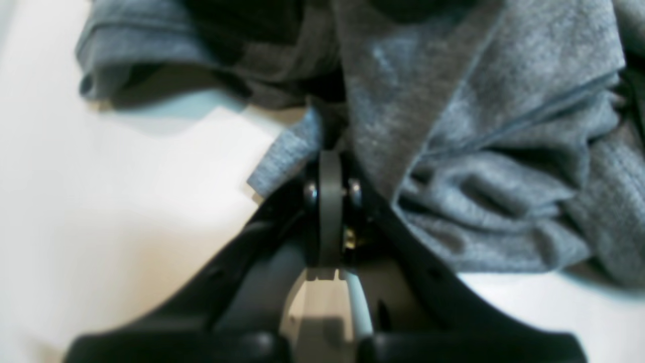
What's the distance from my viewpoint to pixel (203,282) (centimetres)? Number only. 6.0
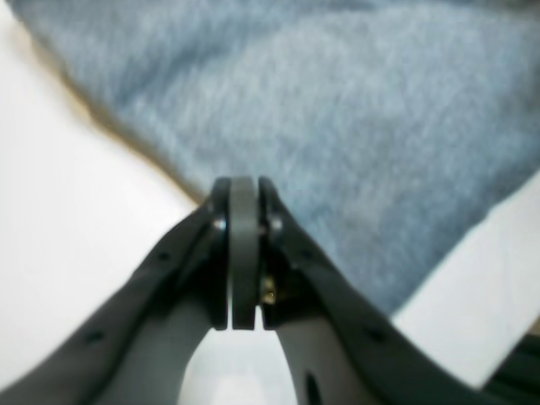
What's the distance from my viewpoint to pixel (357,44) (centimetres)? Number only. 21.1
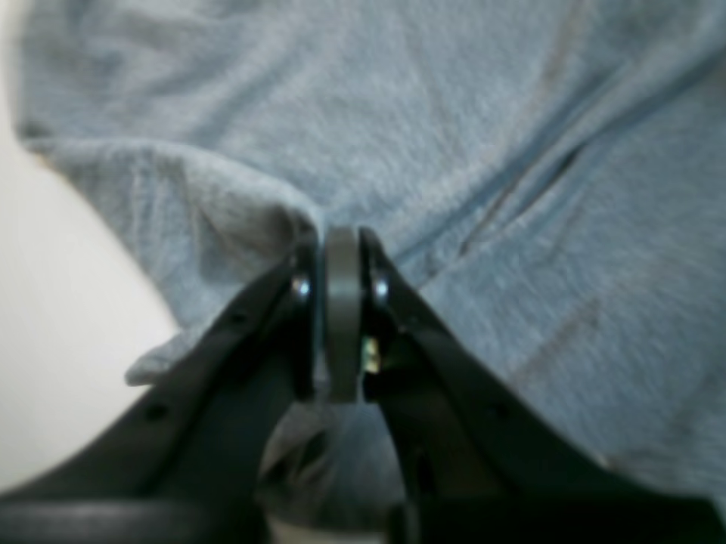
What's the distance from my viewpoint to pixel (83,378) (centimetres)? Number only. 23.4
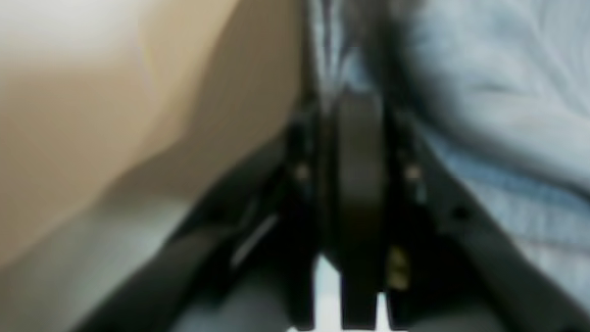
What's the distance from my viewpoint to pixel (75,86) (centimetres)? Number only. 16.0
